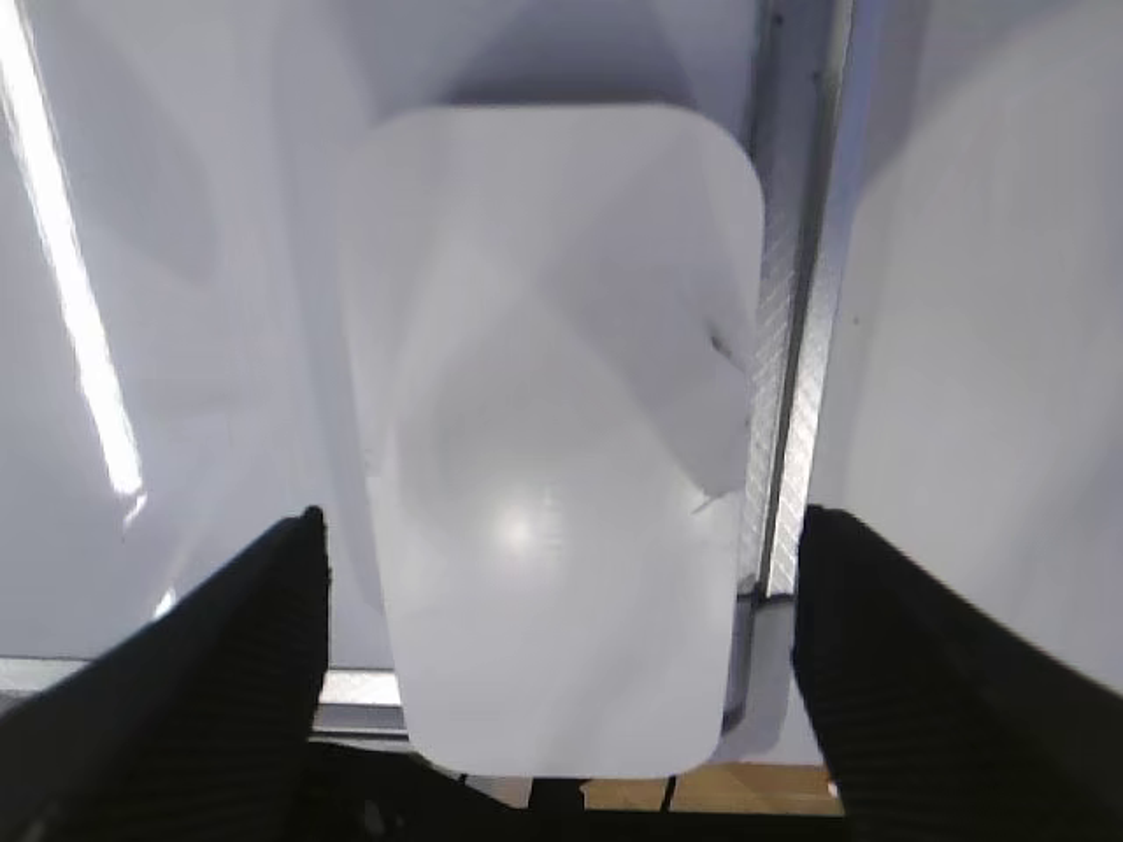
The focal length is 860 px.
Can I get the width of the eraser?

Approximately 2 in.

